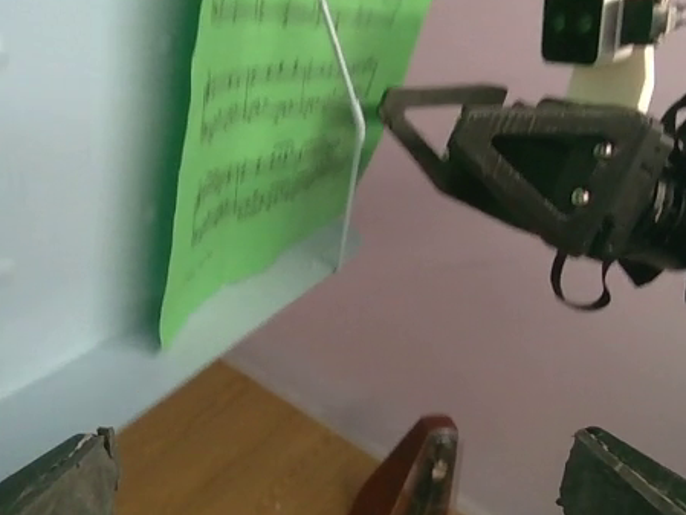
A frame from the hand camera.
The camera is separated from the point at (90,289) by 21.6 cm.
The distance between the lens and the point at (205,118) is 22.0 cm.
As for the point at (287,255) and the point at (126,262), the farther away is the point at (287,255).
